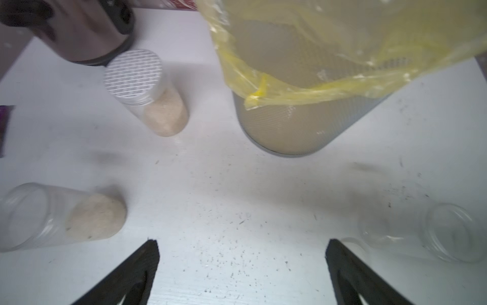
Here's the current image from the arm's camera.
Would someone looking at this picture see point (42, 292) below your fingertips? Yes.
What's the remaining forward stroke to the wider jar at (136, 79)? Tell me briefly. Close to 19.1 centimetres.
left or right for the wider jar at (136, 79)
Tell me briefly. For the wider jar at (136, 79), it's left.
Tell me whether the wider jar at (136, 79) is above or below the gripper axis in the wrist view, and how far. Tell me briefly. Approximately 6.4 centimetres up.
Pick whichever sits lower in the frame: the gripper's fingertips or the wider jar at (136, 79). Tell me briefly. In the frame, the gripper's fingertips appear lower than the wider jar at (136, 79).
